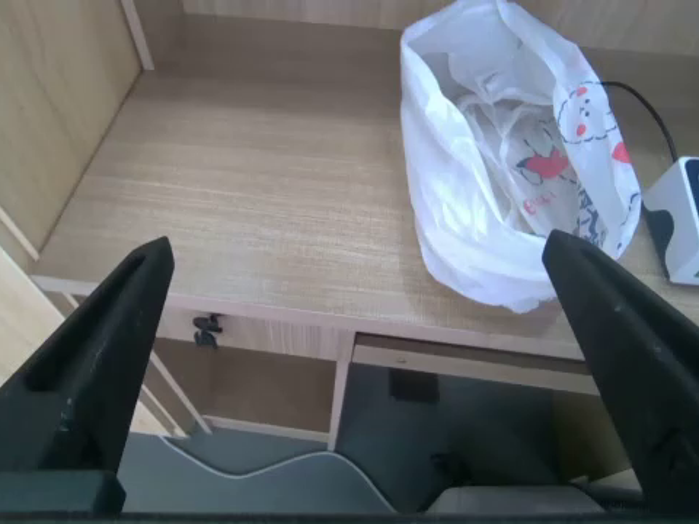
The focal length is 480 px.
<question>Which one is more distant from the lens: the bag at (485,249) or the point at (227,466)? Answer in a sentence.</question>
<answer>That would be the point at (227,466).</answer>
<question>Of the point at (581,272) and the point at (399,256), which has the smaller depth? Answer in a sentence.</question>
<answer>The point at (581,272) sits closer.</answer>
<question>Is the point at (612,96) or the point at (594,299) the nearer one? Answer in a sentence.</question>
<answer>The point at (594,299) is the nearer one.</answer>
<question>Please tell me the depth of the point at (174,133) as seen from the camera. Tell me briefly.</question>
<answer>53.8 centimeters, roughly.</answer>
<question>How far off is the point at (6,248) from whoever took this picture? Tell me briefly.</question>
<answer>Looks like 40.1 centimeters.</answer>
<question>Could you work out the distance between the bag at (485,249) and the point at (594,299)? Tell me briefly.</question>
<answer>approx 27.5 centimeters</answer>
